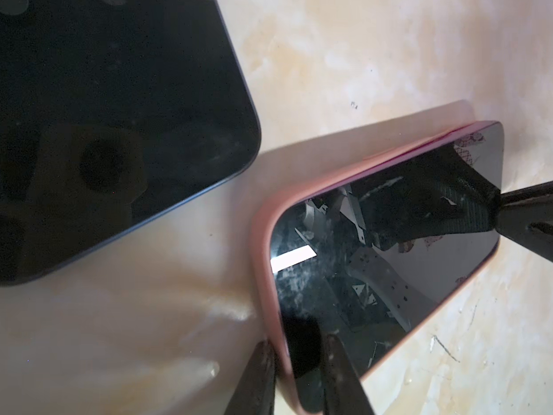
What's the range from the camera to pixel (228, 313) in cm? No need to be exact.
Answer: The depth of pixel (228, 313) is 9 cm.
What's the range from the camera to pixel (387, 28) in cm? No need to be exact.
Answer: The depth of pixel (387, 28) is 12 cm.
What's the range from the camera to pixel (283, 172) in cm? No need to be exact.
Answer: The depth of pixel (283, 172) is 10 cm.
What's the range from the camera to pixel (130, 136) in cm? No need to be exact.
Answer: The depth of pixel (130, 136) is 7 cm.
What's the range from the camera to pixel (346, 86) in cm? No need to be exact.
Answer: The depth of pixel (346, 86) is 11 cm.
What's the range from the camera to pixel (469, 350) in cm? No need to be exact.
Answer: The depth of pixel (469, 350) is 17 cm.
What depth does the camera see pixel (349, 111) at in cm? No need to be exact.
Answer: The range from the camera to pixel (349, 111) is 11 cm.
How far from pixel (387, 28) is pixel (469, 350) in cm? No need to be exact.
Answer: Going straight from pixel (469, 350) to pixel (387, 28) covers 17 cm.
